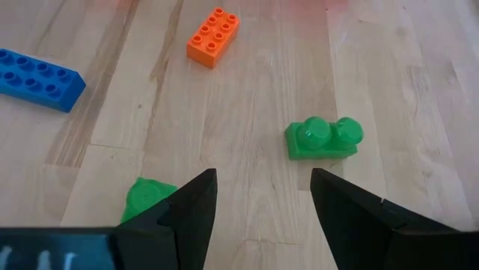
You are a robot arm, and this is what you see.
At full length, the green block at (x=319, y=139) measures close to 6.7 cm.
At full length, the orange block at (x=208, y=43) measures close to 6.4 cm.
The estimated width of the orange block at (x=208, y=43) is 3.4 cm.
